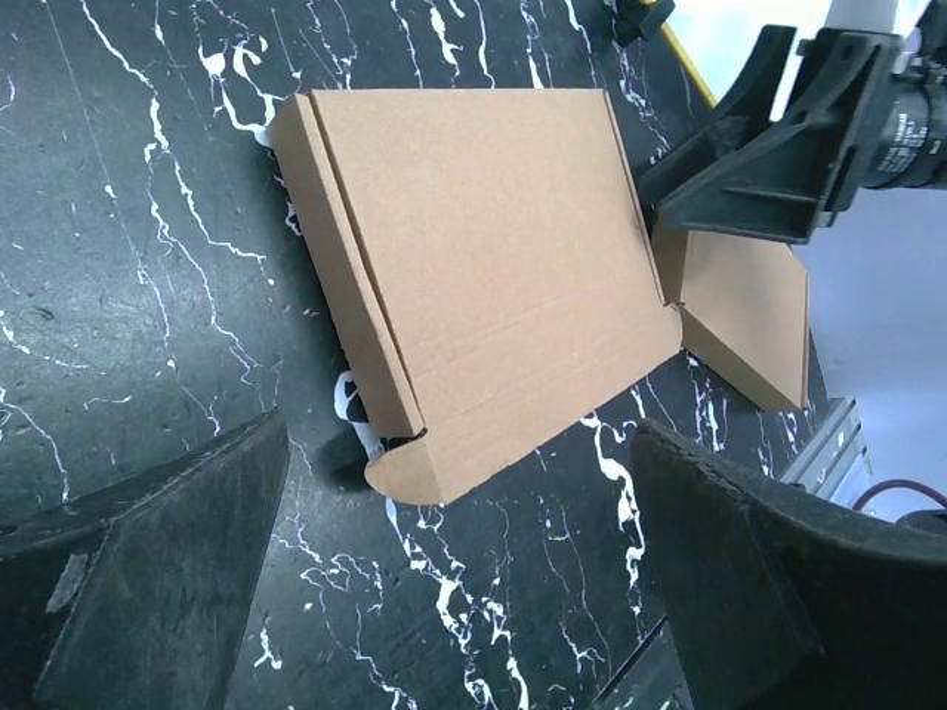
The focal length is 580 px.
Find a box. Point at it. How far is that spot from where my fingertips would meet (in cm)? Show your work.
Where the fingertips would meet: at (455, 432), depth ≈ 14.9 cm
Box: at (475, 232), depth ≈ 24.7 cm
Ahead = object depth - fingertip depth = 24.7 - 14.9 = 9.8 cm
Right of the fingertips ≈ 0.7 cm
Down from the fingertips ≈ -7.2 cm
Total distance = √(ahead² + right² + down²) = √(9.8² + 0.7² + (-7.2)²) = 12.2 cm
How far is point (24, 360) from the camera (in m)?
0.168
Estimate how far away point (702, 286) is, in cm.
38.3
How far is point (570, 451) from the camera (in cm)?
32.3
